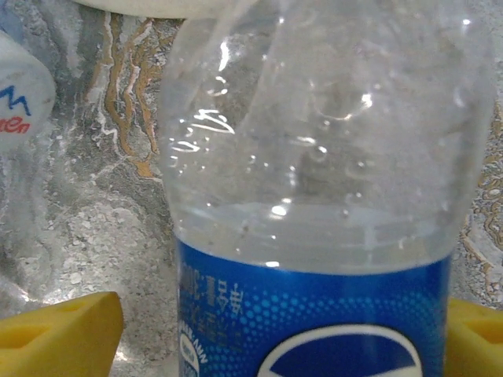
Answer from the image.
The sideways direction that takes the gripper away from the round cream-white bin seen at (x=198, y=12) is right.
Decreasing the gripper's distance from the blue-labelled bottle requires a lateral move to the right.
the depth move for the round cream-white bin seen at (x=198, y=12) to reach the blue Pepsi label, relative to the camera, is closer
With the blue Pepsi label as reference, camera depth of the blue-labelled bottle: farther.
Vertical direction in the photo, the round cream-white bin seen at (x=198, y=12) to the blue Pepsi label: down.
